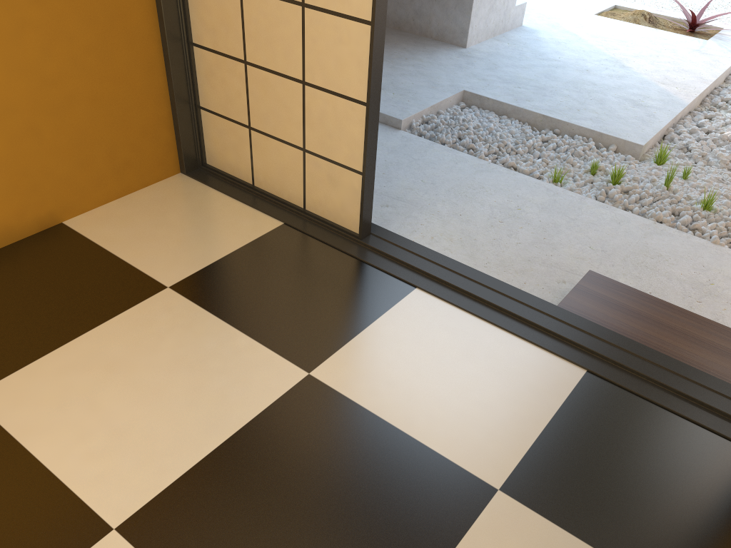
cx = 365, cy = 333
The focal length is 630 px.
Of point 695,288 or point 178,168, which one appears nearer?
point 695,288

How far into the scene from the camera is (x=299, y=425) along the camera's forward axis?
5.85 ft

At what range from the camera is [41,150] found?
2.31 m

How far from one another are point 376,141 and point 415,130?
1.57 metres

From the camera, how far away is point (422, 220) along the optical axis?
9.64ft

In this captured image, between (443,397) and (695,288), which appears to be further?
(695,288)

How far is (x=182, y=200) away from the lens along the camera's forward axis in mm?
2692

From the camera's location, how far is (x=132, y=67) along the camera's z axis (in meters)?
2.46

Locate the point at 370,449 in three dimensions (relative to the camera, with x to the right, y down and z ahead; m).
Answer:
(0.01, 0.32, 1.73)

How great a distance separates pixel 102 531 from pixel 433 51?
168 inches

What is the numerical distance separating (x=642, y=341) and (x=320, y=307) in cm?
113

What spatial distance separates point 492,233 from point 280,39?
124 cm

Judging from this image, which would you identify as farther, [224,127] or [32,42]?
[224,127]

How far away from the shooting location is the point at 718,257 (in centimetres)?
284

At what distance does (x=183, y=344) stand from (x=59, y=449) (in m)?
0.49

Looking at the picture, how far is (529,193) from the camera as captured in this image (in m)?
3.20

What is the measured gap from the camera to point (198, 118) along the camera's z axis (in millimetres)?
2749

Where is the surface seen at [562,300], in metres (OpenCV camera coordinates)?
(0.74, -0.12, 2.36)

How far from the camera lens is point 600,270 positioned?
107 inches

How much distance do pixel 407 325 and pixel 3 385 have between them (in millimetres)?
1250

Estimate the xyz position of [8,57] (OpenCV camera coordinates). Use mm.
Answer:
(-1180, -914, 2085)

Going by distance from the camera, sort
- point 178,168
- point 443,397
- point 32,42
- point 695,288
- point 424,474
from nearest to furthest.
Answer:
point 424,474 < point 443,397 < point 32,42 < point 695,288 < point 178,168

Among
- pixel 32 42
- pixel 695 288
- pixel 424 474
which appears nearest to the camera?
pixel 424 474
